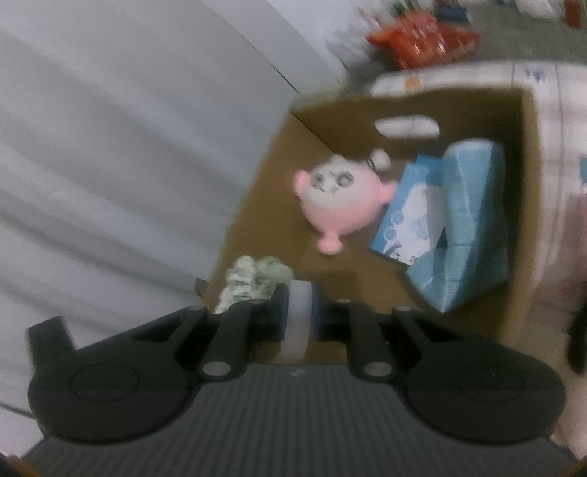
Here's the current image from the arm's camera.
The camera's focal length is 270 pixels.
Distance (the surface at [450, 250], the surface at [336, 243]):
12.5 cm
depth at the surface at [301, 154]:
34.8 cm
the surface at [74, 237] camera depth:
73.9 cm
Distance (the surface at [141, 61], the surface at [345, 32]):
88.3 cm
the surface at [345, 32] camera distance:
100.9 cm
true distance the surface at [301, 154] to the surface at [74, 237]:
90.1 cm
